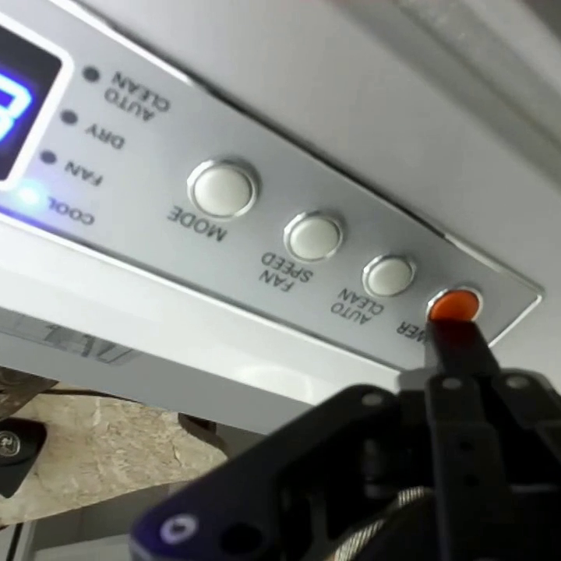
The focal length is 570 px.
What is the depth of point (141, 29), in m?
0.108
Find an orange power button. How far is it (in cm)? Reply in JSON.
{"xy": [456, 304], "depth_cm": 16.8}
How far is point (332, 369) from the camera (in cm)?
18.0
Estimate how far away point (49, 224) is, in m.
0.130
